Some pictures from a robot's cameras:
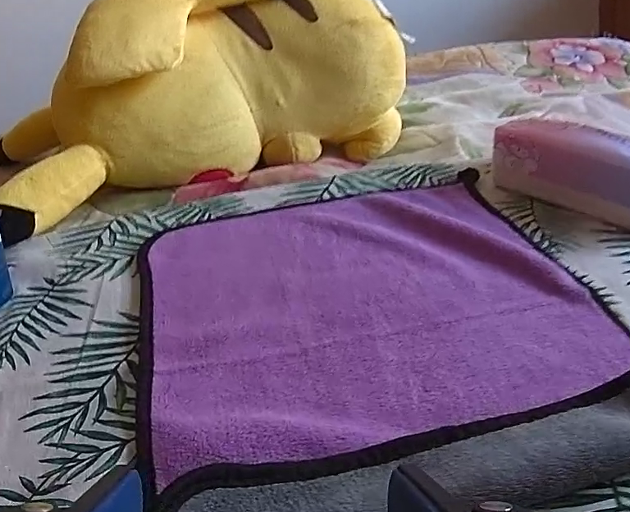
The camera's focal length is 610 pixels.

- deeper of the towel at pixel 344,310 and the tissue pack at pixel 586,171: The tissue pack
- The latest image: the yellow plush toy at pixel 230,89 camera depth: 23.1 inches
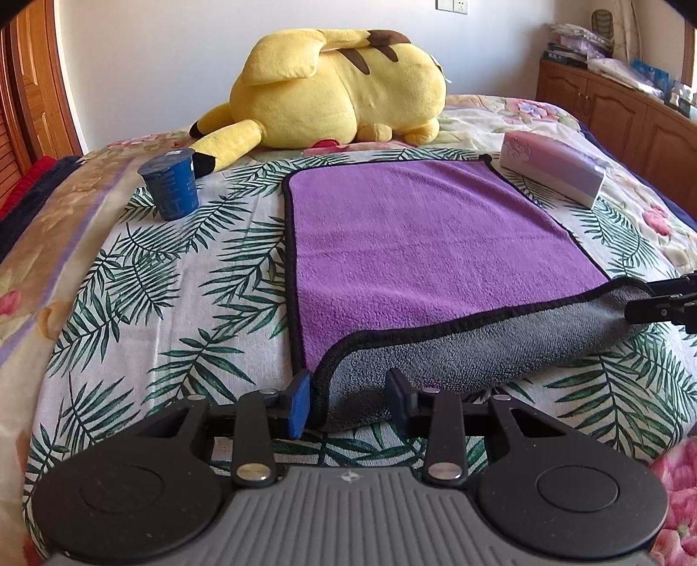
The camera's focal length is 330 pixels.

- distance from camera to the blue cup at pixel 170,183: 10.9 inches
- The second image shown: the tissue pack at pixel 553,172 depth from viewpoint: 13.7 inches
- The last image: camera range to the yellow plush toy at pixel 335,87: 17.1 inches
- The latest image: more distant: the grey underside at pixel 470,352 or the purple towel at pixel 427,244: The purple towel
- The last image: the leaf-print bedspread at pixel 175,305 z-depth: 8.6 inches
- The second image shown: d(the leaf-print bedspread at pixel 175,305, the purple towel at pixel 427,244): 8.1 inches
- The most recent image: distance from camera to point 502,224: 11.1 inches
